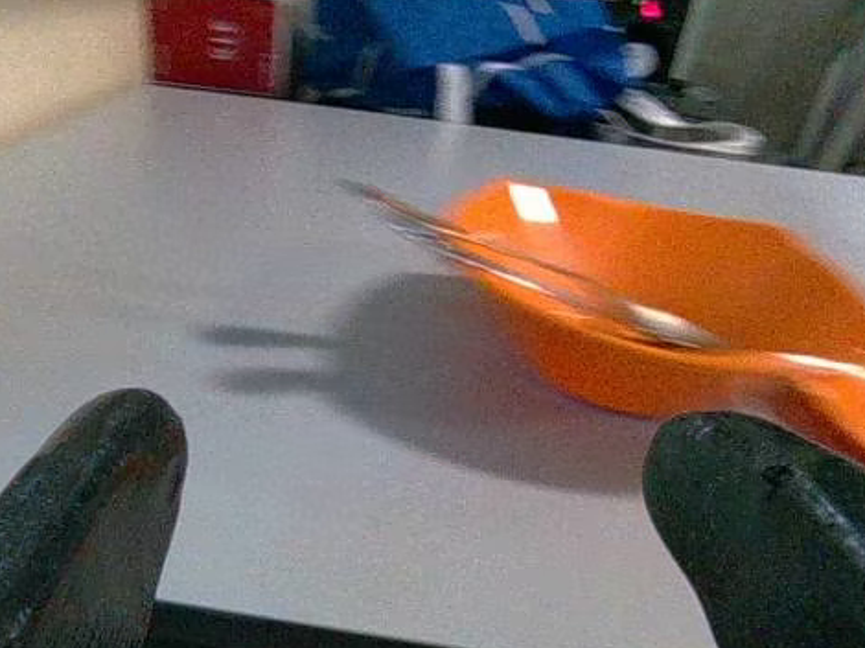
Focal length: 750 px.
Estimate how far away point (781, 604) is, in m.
0.074
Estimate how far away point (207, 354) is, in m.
0.322
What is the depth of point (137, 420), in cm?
8.9
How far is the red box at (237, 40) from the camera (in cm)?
83.4
